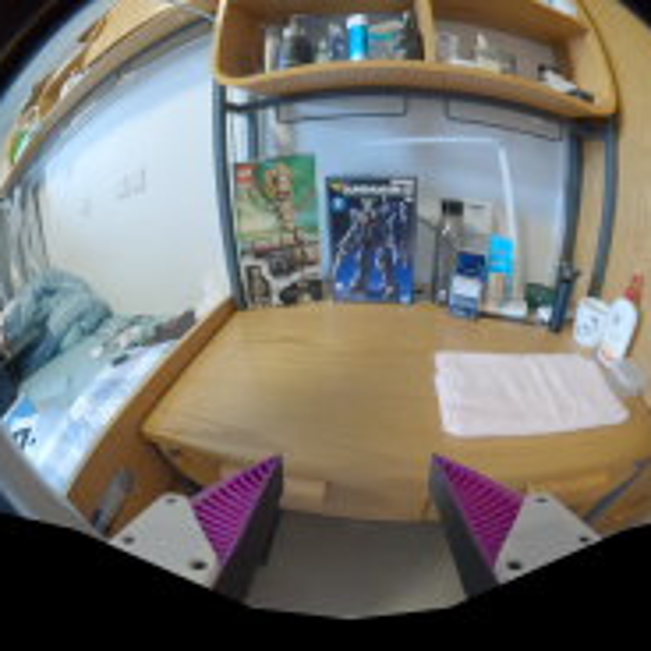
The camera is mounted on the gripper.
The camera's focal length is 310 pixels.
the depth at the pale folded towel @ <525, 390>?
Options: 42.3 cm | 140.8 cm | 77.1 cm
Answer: 42.3 cm
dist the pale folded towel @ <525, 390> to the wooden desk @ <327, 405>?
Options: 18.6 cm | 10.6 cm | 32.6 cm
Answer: 32.6 cm
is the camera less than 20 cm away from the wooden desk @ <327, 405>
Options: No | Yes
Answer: No
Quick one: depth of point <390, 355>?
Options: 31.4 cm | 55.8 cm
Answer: 55.8 cm
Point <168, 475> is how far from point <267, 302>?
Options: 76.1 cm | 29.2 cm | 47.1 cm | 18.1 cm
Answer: 47.1 cm
